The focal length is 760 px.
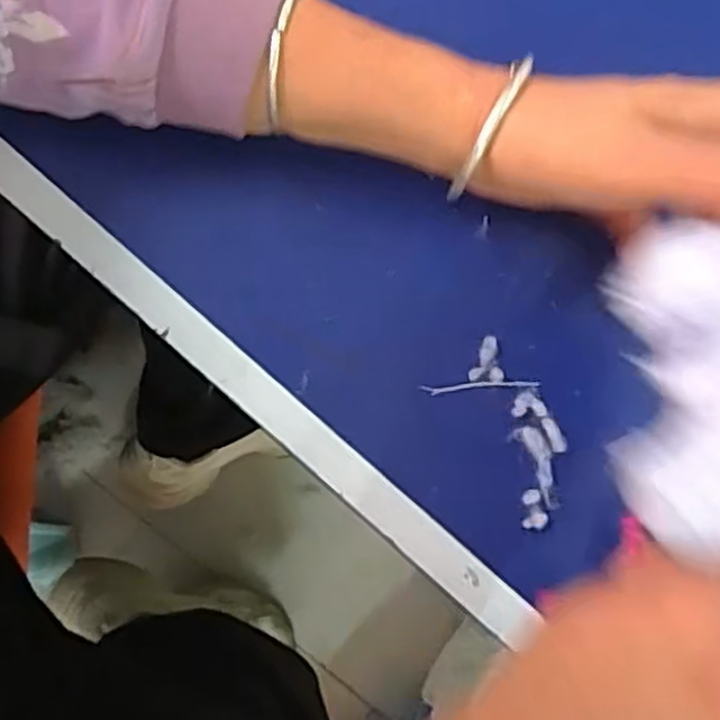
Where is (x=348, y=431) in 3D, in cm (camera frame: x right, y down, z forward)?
(-0.7, 2.9, 35.1)

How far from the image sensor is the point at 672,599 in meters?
0.245

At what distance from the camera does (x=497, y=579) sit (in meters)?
0.353

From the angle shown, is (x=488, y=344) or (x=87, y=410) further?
(x=87, y=410)

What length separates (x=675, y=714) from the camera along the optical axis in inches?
9.47

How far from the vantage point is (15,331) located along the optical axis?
0.468 meters

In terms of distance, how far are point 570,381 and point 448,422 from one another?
5.9 cm

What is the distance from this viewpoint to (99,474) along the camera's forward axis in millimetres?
862

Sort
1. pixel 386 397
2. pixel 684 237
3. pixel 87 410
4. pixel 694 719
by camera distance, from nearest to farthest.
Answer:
pixel 694 719 < pixel 684 237 < pixel 386 397 < pixel 87 410

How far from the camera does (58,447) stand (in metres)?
0.823

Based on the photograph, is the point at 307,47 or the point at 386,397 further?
the point at 386,397

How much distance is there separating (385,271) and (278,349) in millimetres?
61

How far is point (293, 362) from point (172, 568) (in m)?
0.570

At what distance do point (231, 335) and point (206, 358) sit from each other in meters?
0.016

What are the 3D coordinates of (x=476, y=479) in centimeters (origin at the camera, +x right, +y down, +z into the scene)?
(4.9, 4.8, 35.5)

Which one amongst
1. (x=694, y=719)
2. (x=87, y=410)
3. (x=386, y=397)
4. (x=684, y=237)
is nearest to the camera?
(x=694, y=719)

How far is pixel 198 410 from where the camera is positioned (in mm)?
743

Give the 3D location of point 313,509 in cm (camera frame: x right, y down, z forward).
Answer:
(-5.6, 15.6, 88.2)

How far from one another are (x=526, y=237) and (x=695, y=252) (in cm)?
11.0

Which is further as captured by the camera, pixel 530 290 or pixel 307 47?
pixel 530 290

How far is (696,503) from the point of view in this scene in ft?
0.777

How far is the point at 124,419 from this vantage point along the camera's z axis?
2.814 ft

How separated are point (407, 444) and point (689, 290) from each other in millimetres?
140
